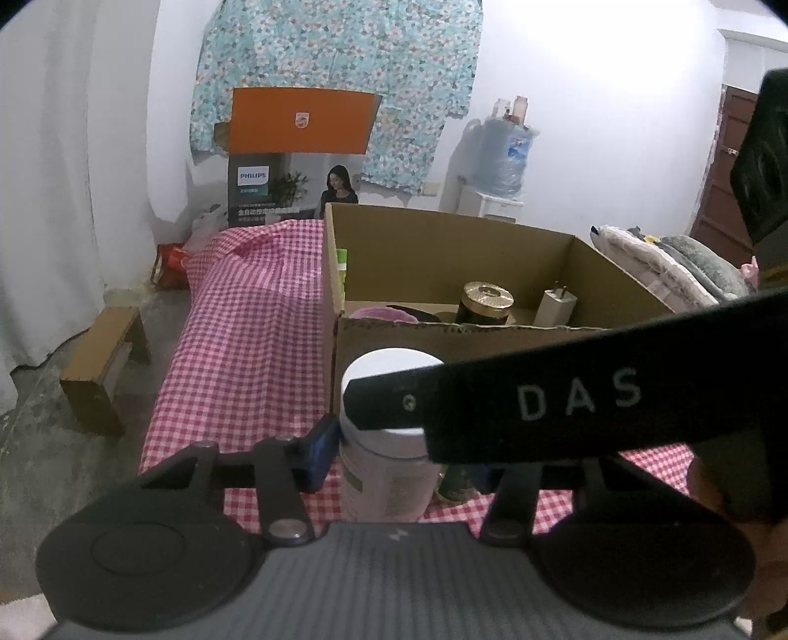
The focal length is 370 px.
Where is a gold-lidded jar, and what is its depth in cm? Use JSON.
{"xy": [485, 303], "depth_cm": 37.3}
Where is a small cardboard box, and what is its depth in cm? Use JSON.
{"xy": [406, 256], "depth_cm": 40.0}
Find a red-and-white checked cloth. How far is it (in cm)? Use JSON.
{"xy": [245, 378], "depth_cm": 28.8}
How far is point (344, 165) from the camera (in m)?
1.110
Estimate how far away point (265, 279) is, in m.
0.418
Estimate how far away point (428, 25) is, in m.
1.327
